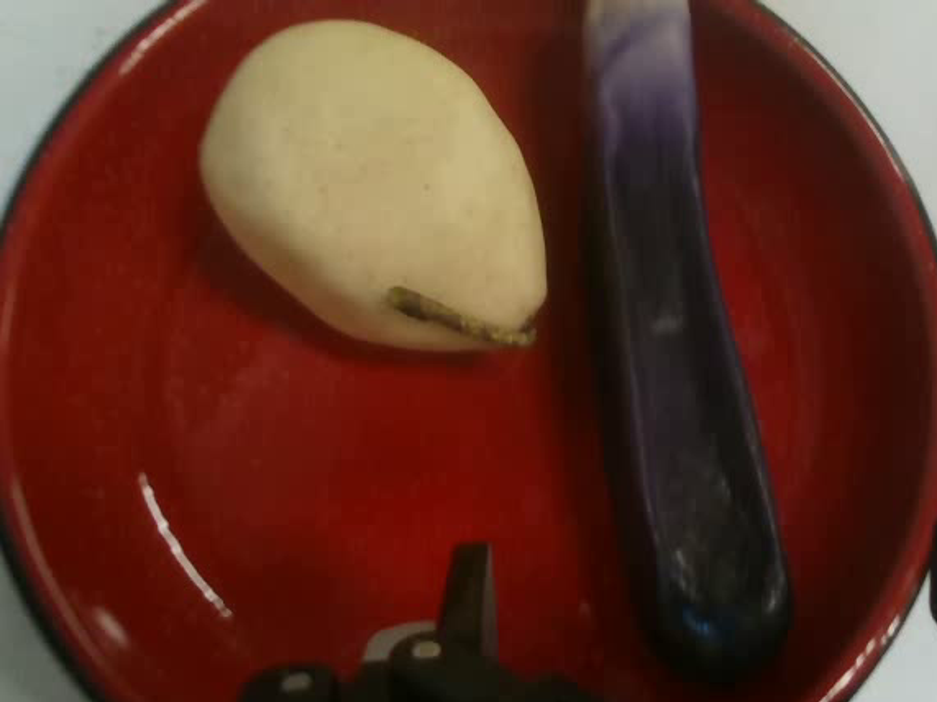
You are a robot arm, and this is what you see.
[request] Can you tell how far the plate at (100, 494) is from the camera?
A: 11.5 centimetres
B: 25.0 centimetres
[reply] B
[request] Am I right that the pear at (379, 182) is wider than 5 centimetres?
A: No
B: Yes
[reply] B
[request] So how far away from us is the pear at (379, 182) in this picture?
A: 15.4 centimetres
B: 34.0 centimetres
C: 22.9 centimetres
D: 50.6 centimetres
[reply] C
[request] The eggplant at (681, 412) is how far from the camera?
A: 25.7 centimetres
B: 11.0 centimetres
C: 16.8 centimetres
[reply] A
